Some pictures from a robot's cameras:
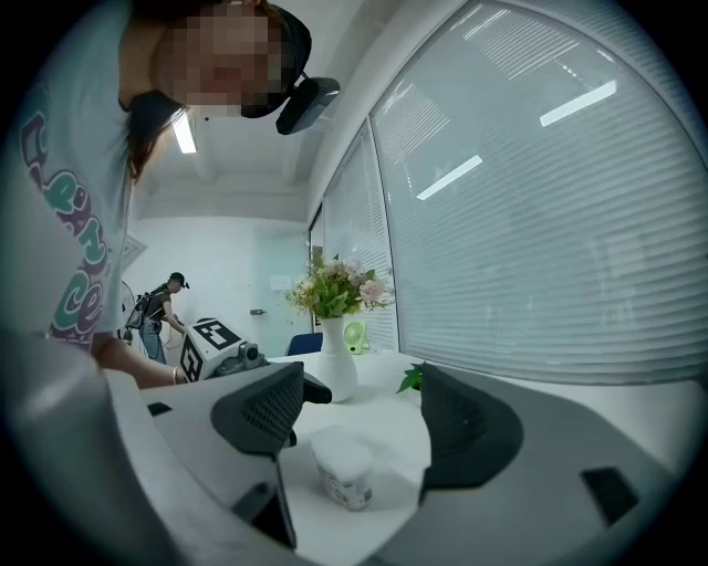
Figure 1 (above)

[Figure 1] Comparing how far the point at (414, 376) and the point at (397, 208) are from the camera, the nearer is the point at (414, 376).
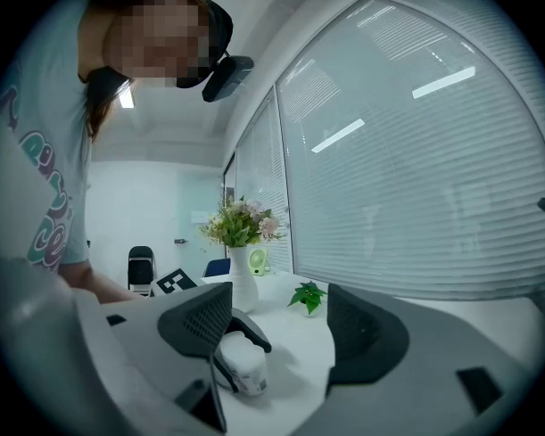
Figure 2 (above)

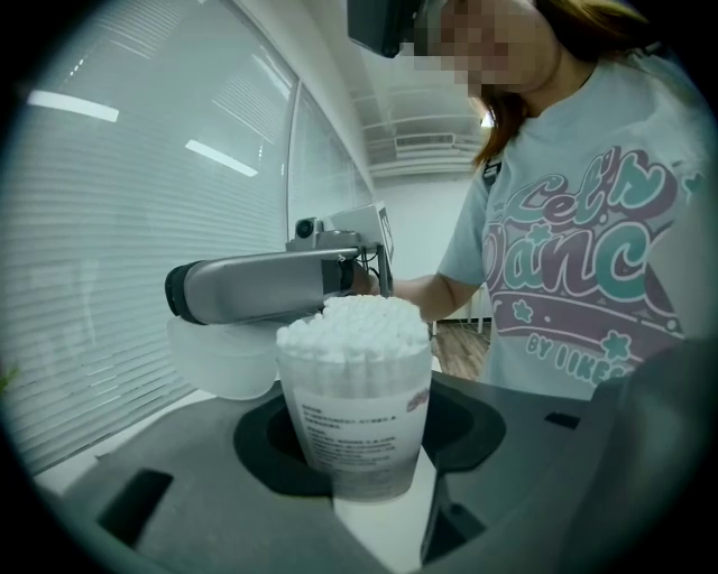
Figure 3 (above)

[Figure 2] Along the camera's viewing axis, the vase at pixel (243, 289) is 35.2cm out.
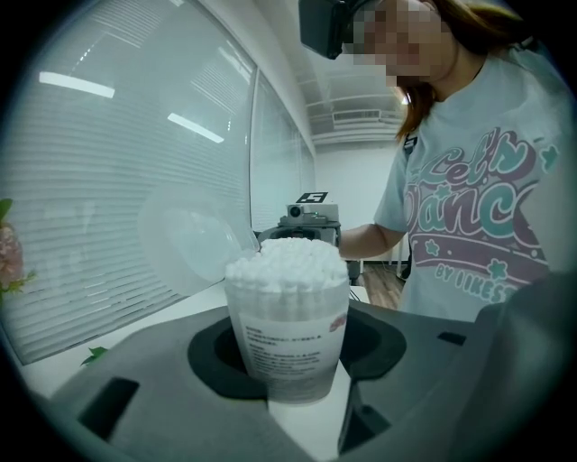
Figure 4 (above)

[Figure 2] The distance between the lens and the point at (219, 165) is 254.4cm.
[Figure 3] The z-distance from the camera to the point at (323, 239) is 14.2cm.
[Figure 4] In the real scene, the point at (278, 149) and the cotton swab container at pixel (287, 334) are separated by 134.4cm, point to point.
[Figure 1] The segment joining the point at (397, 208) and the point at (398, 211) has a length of 1.9cm.
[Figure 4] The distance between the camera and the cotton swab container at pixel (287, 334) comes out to 5.3cm.
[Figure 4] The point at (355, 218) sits 257.2cm from the camera.
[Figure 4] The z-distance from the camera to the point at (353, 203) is 257.1cm.
